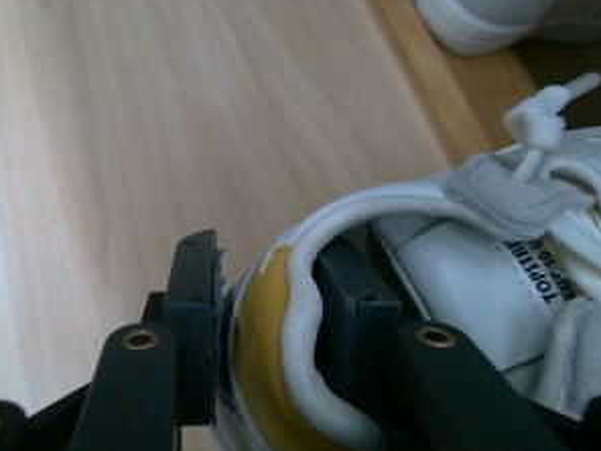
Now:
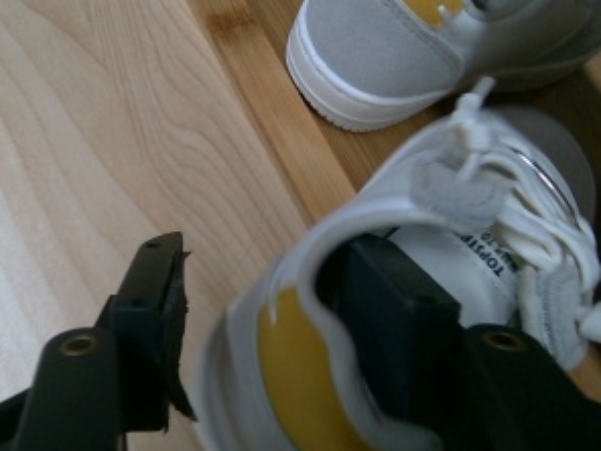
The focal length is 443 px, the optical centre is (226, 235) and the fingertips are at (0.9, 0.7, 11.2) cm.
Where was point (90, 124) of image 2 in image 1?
[283, 29]
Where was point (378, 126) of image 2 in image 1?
[477, 49]
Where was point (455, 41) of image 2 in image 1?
out of view
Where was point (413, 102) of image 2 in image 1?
[505, 32]
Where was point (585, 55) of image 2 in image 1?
out of view
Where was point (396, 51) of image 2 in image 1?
out of view
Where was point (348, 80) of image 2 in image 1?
[462, 2]
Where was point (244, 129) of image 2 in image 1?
[381, 44]
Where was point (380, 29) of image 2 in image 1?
out of view
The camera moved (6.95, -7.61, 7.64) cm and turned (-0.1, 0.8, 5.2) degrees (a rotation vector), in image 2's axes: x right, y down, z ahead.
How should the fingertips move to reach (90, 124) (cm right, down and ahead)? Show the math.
In image 1: (283, 29)
Lens distortion: small
Corrected for the turn = (283, 29) rotated by (0.1, -0.8, -5.2) degrees = (258, 24)
Shift in x = 258 - 90 = 168 px
Pixels from centre = 258 - 226 = 32 px
Depth = (focal length · move right - pixels from centre · move ahead) / shift = (443 · 6.95 - 32 · 7.64) / 168 = (3078.85 - 244.48) / 168 = 2834.37 / 168 = 16.9 cm
Right of the camera = (x - centre x) · depth / focal length = (90 - 226) · 16.9 / 443 = -5.2 cm
Down from the camera = (y - centre y) · depth / focal length = (124 - 235) · 16.9 / 443 = -4.2 cm
Offset = (right, down, depth) - fingertips = (-5.2, -4.2, 16.9) - (0.9, 0.7, 11.2) = (-6.1, -4.9, 5.7) cm
Would the fingertips close on that exact spot? no
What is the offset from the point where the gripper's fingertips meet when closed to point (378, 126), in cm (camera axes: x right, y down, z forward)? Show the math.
In image 1: (477, 49)
Lens distortion: small
Corrected for the turn = (477, 49) rotated by (0.1, -0.8, -5.2) degrees = (451, 28)
Shift in y = 28 - 126 = -98 px
Pixels from centre = 28 - 235 = -207 px
Depth = (focal length · move down - pixels from centre · move ahead) / shift = (443 · (-7.61) - (-207) · 7.64) / (-98) = (-3371.23 - (-1581.48)) / (-98) = -1789.75 / (-98) = 18.3 cm
Right of the camera = (x - centre x) · depth / focal length = (378 - 226) · 18.3 / 443 = 6.3 cm
Down from the camera = (y - centre y) · depth / focal length = (126 - 235) · 18.3 / 443 = -4.5 cm
Offset = (right, down, depth) - fingertips = (6.3, -4.5, 18.3) - (0.9, 0.7, 11.2) = (5.4, -5.2, 7.1) cm
Would the fingertips close on that exact spot? no
